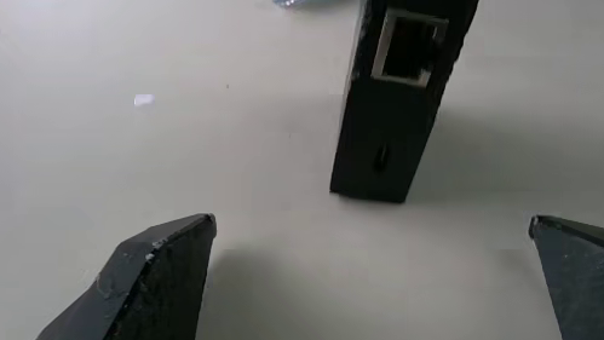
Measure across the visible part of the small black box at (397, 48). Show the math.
True size ≈ 1.9 cm
Endpoints: (356, 41), (456, 60)
Size in the image = √((456 - 356)² + (60 - 41)²) = 102 px
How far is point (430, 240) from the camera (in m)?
0.113
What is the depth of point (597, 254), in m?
0.078
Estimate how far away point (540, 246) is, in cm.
9.3
